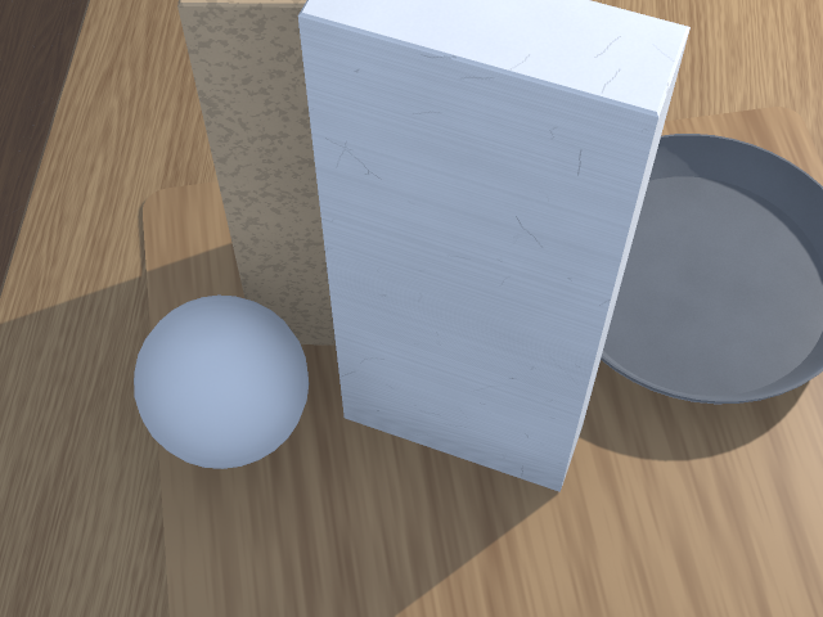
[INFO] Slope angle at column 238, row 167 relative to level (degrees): 90°
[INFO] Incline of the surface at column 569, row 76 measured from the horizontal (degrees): 0°
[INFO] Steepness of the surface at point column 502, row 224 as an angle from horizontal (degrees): 90°
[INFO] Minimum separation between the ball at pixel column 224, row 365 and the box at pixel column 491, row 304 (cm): 1.2 centimeters
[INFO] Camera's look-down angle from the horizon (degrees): 59°
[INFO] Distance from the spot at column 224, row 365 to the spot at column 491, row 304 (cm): 11.1 centimeters
